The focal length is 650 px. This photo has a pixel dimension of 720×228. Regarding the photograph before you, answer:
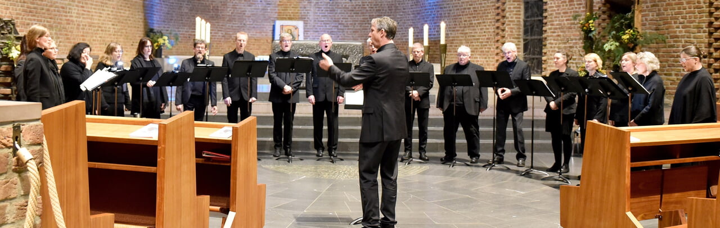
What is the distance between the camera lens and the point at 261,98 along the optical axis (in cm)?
1022

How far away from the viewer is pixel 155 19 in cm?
1530

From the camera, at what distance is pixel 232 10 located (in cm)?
1681

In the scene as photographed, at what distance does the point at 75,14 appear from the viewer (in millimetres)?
12555

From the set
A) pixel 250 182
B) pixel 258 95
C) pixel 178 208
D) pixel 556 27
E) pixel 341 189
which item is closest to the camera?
pixel 178 208

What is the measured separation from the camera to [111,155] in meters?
3.71

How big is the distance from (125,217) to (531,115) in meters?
7.23

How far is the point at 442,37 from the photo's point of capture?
8.73 metres

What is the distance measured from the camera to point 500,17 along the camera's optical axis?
45.2 feet

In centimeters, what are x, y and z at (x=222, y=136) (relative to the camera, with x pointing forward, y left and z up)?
(366, 78, -13)

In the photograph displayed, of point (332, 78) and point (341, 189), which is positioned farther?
point (341, 189)

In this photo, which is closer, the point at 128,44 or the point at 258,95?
the point at 258,95

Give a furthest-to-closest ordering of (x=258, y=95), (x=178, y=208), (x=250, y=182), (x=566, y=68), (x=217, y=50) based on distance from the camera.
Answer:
(x=217, y=50), (x=258, y=95), (x=566, y=68), (x=250, y=182), (x=178, y=208)

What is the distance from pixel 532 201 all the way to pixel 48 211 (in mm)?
4262

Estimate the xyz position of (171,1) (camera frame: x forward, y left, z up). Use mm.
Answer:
(15641, 4556, 2723)

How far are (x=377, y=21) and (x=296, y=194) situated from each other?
2190 millimetres

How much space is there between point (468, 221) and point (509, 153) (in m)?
3.86

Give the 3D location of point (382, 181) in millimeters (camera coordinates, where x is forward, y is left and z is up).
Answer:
(4395, -151, -456)

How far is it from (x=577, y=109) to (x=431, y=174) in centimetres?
170

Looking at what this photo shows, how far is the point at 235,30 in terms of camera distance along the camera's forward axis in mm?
16922

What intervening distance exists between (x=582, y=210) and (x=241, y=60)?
4283 millimetres

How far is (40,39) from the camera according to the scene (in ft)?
19.1

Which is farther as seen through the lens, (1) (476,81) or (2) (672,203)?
(1) (476,81)
